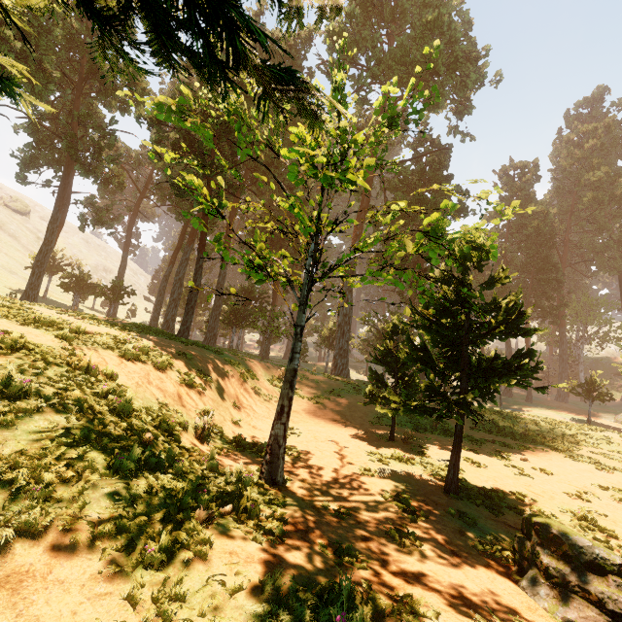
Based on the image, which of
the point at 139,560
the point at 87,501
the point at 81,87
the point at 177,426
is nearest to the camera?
the point at 139,560

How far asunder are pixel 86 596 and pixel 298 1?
687 centimetres

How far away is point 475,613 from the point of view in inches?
185

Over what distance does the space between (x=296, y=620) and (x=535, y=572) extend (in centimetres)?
507

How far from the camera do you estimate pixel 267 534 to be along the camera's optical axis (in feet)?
19.0

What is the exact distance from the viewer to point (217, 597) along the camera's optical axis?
13.3 feet

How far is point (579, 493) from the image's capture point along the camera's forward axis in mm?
11930

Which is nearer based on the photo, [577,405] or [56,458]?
[56,458]

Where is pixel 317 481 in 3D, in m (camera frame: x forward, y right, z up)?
(9.41, 0.19, -5.16)

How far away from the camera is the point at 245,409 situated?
15250mm

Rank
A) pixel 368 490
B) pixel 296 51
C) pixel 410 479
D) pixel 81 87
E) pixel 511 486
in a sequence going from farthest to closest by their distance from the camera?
pixel 296 51
pixel 81 87
pixel 511 486
pixel 410 479
pixel 368 490

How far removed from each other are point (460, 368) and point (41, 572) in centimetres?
1069

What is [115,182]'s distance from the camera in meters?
31.5

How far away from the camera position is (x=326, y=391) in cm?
2317

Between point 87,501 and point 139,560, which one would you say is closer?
point 139,560

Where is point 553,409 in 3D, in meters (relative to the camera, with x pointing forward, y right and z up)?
(37.22, 29.02, -11.81)

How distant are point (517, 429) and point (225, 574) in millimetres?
25857

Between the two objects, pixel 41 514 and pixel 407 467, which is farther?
pixel 407 467

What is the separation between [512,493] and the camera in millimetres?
10922

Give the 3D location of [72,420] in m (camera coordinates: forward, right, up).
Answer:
(6.02, -4.62, -2.11)

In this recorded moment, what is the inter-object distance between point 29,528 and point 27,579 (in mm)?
619

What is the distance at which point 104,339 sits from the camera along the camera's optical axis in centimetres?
1186

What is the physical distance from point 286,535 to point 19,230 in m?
103
